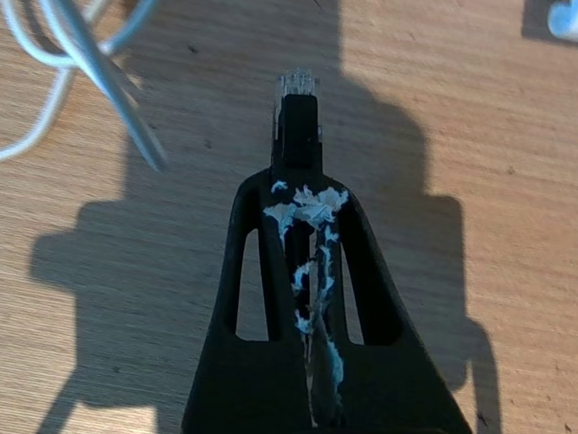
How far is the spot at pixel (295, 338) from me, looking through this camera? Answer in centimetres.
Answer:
Approximately 8.6cm.
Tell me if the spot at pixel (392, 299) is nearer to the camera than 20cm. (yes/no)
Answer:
Yes
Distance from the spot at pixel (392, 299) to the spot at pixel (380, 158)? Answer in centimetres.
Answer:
Just about 7.3cm.
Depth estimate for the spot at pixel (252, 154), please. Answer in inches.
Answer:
5.9in, roughly.
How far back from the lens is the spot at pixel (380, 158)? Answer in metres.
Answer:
About 0.155m.
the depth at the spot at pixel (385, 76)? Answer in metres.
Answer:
Estimated at 0.157m.
